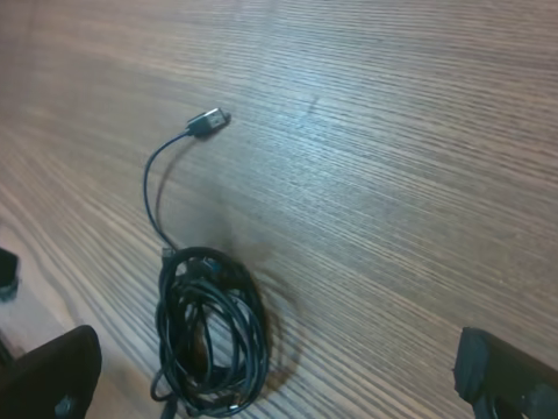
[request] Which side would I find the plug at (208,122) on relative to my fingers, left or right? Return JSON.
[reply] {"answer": "left"}
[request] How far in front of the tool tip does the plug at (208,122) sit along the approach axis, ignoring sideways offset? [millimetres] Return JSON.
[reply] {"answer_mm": 228}
